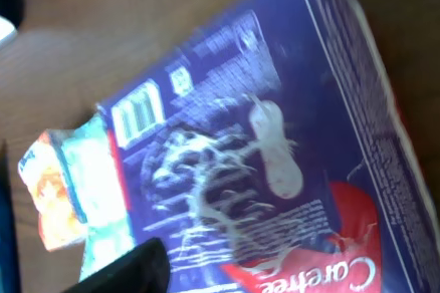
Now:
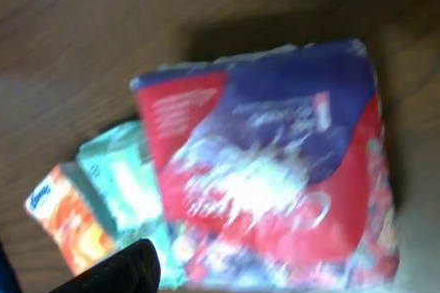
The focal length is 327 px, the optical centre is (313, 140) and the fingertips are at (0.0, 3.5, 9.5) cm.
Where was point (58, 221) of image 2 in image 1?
[38, 189]
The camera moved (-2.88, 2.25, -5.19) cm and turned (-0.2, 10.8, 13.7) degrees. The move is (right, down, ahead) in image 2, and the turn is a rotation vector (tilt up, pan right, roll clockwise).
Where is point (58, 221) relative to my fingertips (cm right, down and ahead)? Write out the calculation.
Same point in image 1: (38, 189)
Lens distortion: small
Without the rotation = (38, 189) rotated by (0.2, -10.8, -13.7) degrees = (-62, 283)
Shift in x = -62 - 58 = -120 px
Pixels from centre = -62 - 313 = -375 px
Depth = (focal length × move right - pixels from centre × move ahead) / shift = (327 × (-2.88) - (-375) × (-5.19)) / (-120) = (-941.76 - 1946.25) / (-120) = -2888.01 / (-120) = 24.1 cm
Right of the camera ≈ -19.0 cm
Down from the camera ≈ 6.1 cm
From the fingertips = (right, down, depth) - fingertips = (-19.0, 6.1, 24.1) - (0.0, 3.5, 9.5) = (-19.0, 2.6, 14.6) cm
Between the fingers? no
